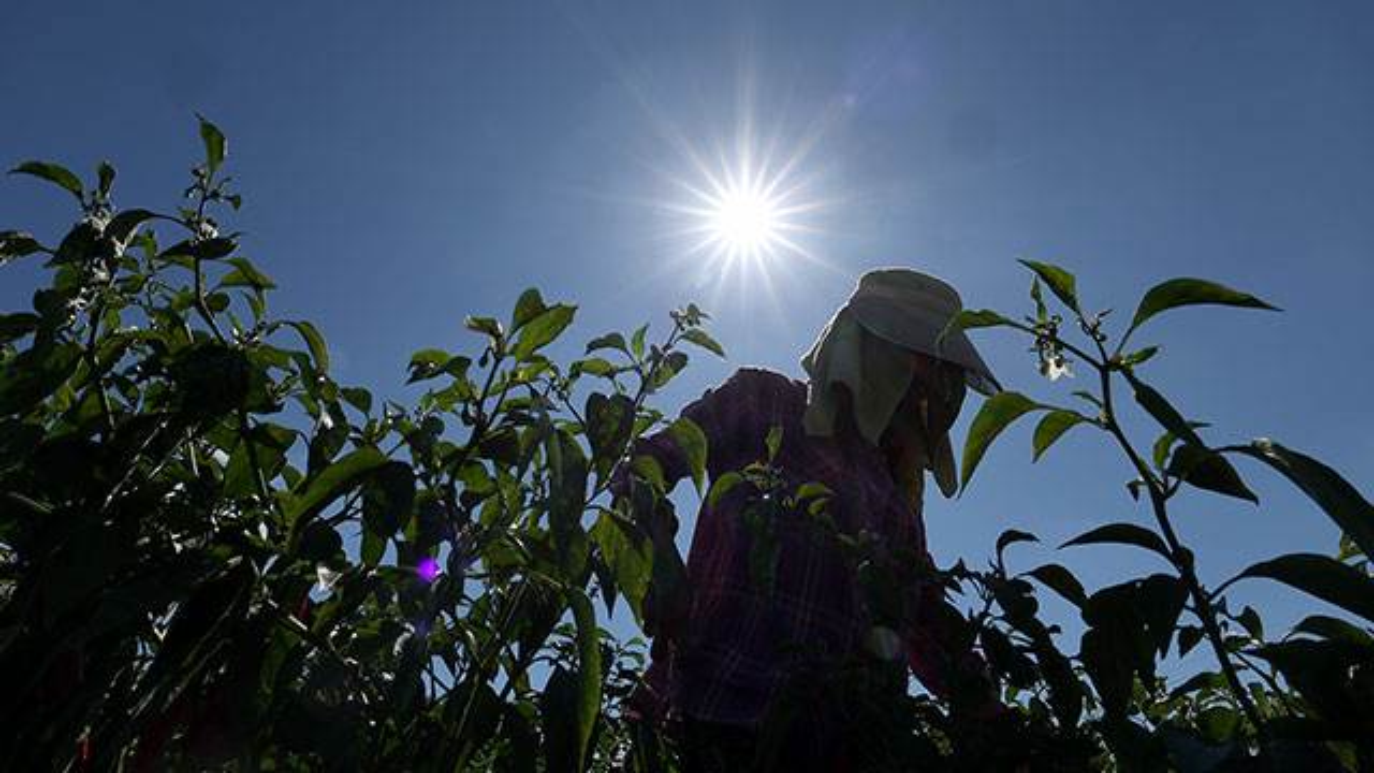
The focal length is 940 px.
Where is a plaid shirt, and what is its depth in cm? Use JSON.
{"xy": [804, 561], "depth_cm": 126.6}
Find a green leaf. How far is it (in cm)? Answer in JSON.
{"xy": [1190, 297], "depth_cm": 64.4}
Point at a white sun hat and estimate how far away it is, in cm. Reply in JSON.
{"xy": [887, 359], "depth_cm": 147.8}
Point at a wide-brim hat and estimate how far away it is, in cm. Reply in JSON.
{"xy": [919, 318], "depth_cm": 150.0}
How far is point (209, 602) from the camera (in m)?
0.712
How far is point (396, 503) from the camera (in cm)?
69.7
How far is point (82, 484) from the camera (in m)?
0.704
